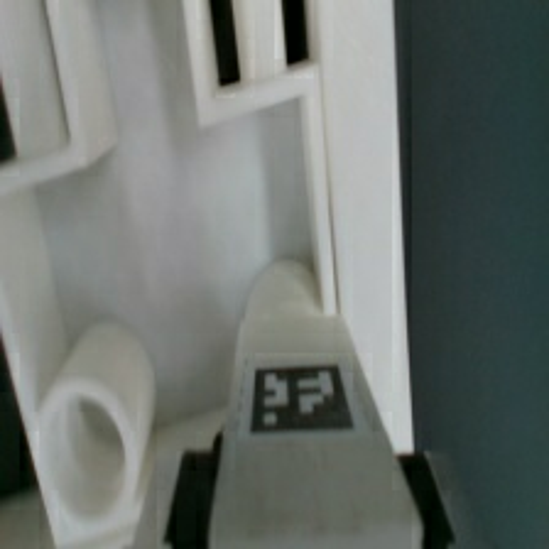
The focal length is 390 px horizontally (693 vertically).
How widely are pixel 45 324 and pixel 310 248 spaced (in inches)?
3.80

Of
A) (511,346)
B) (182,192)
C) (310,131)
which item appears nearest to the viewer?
(310,131)

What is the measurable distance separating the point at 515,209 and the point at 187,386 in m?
0.136

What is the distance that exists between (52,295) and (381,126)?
0.121 meters

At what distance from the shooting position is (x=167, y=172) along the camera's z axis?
141 millimetres

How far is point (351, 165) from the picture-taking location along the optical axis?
0.118 metres

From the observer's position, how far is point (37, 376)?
0.427 feet

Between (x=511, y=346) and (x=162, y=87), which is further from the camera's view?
(x=511, y=346)

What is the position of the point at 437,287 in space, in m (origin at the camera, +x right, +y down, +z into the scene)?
(0.064, 0.004, 0.157)

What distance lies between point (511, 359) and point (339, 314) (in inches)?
3.49

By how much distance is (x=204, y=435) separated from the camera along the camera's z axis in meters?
0.152

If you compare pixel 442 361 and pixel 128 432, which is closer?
pixel 128 432

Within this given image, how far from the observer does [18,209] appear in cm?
13.0

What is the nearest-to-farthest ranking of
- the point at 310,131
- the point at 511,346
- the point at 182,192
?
the point at 310,131 < the point at 182,192 < the point at 511,346

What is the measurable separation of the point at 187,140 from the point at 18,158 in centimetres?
5.2

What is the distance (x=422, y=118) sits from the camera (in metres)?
0.144

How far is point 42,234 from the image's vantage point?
0.141 m

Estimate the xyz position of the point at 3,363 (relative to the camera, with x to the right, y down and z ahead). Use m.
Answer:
(-0.107, 0.021, 0.151)

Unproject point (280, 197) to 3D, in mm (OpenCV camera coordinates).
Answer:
(1, -15, 145)

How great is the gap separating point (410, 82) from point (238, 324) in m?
0.082

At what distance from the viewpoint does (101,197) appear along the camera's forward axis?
0.462 feet

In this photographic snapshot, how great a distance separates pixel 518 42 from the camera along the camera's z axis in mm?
141

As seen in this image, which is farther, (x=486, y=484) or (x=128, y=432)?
(x=486, y=484)
